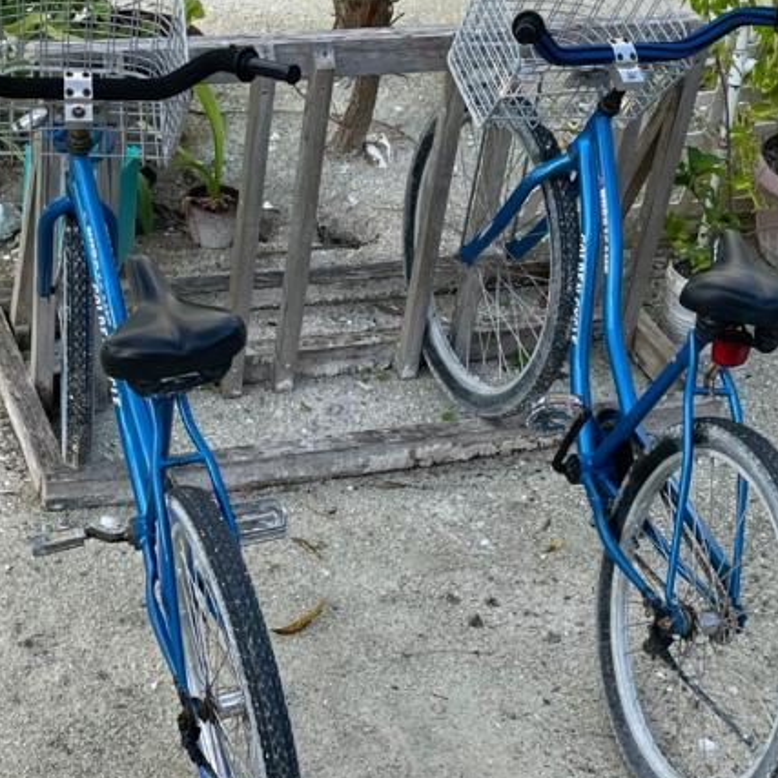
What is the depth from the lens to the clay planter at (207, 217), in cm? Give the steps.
Edges: (208, 185), (208, 251)
Actual size across the view ≈ 18.3 cm
Apparent size = 251 - 185 = 66 px
Focal length ≈ 1530 px
Depth = focal length * actual size / apparent size = 1530 * 18.3 / 66 = 424.2 cm
